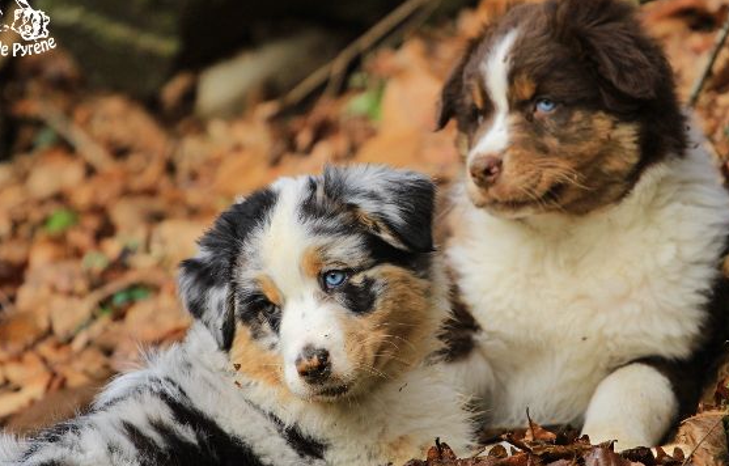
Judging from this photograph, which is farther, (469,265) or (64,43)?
(64,43)

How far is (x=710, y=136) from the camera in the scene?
657 centimetres

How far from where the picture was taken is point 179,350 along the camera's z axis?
4525mm

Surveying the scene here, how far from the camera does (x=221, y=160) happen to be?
10722 millimetres

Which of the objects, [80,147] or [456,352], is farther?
[80,147]

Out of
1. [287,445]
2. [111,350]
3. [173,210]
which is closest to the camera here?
[287,445]

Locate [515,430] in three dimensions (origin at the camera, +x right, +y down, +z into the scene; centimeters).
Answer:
(75, 98, 496)

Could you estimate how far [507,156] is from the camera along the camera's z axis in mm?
4850

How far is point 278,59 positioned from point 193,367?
22.3 ft

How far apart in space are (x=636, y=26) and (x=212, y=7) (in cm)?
582

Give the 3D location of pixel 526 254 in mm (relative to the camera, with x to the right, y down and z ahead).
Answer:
(849, 113, 5237)

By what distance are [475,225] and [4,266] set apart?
16.8 ft

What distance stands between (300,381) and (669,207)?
233 centimetres

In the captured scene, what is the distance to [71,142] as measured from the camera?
11525 millimetres

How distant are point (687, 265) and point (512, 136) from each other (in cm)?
111

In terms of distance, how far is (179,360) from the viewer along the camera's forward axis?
14.4 feet

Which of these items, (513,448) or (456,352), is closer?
(513,448)

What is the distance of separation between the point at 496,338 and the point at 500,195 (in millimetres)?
844

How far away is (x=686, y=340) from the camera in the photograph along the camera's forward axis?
4.97 m

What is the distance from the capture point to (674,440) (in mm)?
4284

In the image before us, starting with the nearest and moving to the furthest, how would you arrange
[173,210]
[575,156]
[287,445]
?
[287,445], [575,156], [173,210]

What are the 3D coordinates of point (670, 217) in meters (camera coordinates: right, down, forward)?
(1.56, -0.08, 5.08)

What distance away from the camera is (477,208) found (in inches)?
208
